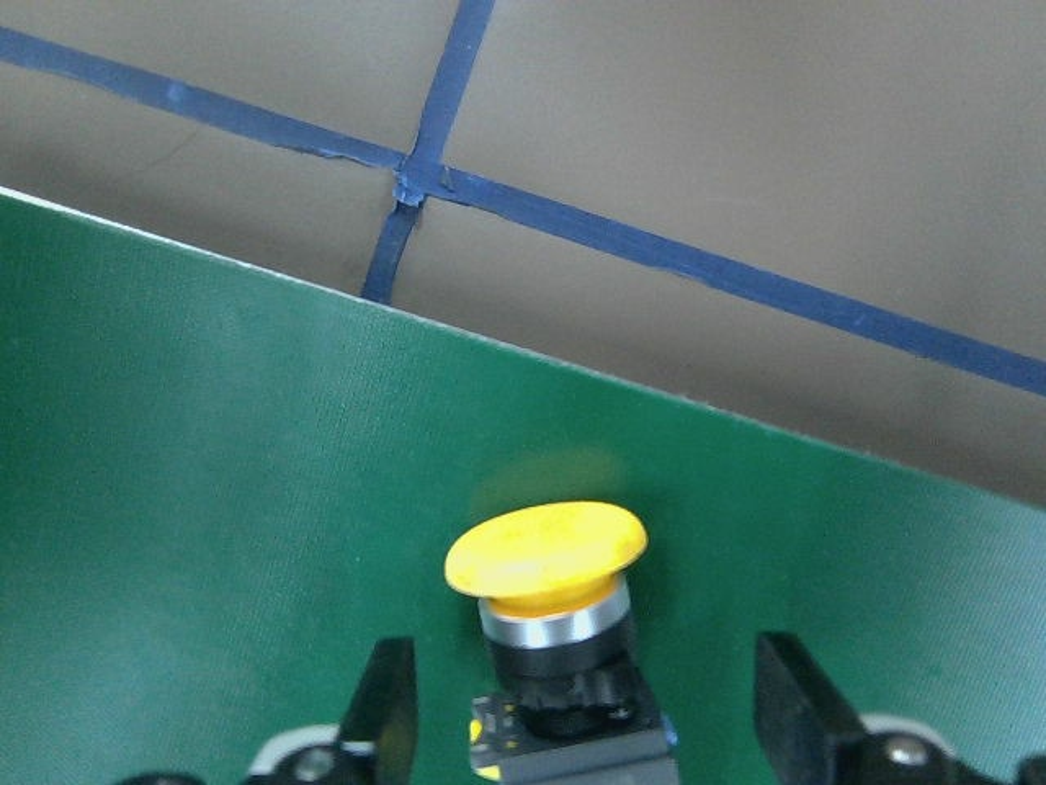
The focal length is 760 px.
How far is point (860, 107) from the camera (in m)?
0.233
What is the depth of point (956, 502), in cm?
16.8
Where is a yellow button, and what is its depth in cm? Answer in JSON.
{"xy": [543, 560], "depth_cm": 15.4}
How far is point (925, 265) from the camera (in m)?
0.234
